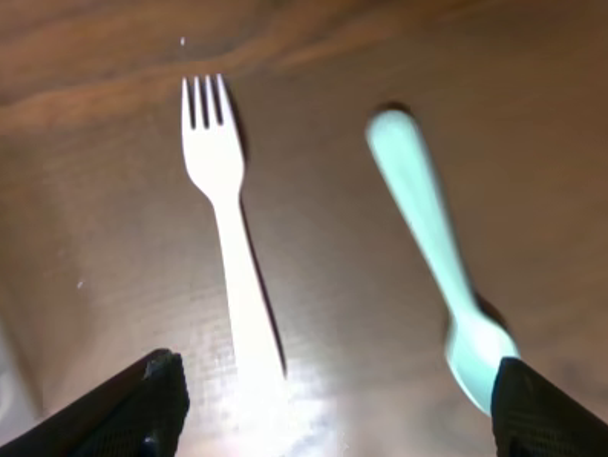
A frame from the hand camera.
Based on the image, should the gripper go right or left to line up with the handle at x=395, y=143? Right
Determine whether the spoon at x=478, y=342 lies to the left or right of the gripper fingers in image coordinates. Right
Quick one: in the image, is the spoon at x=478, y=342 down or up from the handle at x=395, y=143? Down
